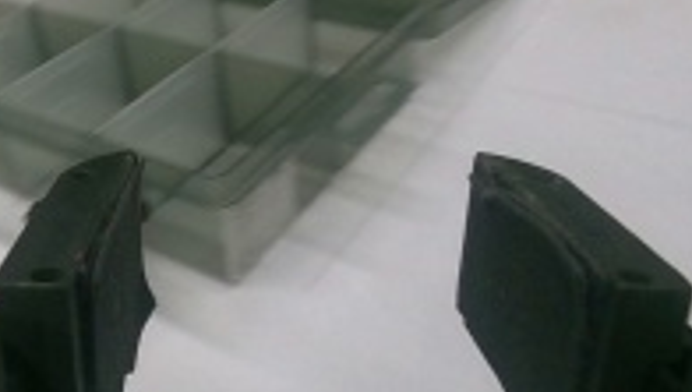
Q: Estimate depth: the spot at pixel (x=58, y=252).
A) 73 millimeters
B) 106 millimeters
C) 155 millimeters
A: A
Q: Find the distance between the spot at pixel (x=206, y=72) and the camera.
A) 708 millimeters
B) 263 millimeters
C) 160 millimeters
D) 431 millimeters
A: B
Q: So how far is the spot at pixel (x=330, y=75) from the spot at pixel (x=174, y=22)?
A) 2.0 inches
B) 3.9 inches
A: B
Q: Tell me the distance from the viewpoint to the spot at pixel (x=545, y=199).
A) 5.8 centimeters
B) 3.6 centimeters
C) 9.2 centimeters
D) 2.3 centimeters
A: C
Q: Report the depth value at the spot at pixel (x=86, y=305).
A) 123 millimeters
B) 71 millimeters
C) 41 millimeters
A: B
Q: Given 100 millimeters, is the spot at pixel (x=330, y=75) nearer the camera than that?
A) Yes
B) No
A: B
